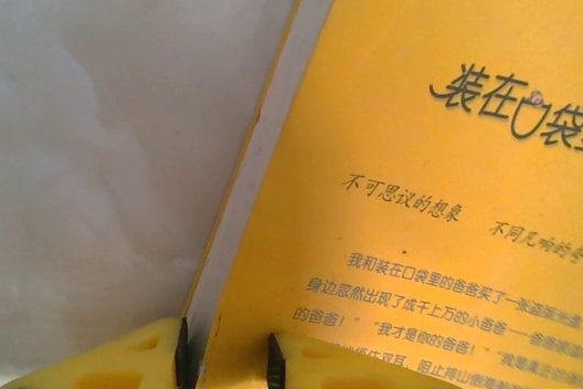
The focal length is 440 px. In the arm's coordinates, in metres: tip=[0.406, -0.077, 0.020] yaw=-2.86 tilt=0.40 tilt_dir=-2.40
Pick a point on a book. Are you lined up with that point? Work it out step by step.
Book: at (403, 223)
Spot straight below the gripper: (233, 348)
Gap right in the picture ≈ 0.036 m
Gap up in the picture ≈ 0.026 m
Picture right, in the arm's axes = (cos(yaw), sin(yaw)) = (cos(-2.86), sin(-2.86)) = (-0.961, -0.278)
Picture up, in the arm's axes = (-sin(yaw), cos(yaw)) = (0.278, -0.961)
Move = gap right × picture right + gap up × picture up = 0.036 × (-0.961, -0.278) + 0.026 × (0.278, -0.961) = (-0.027, -0.035) m
Target = tip + move = (0.406, -0.077) + (-0.027, -0.035) = (0.379, -0.112) m
Length of the move = √((-0.027)² + (-0.035)²) = 0.044 m
Lined up (within 0.02 m)? 0.044 ≥ 0.02, so no
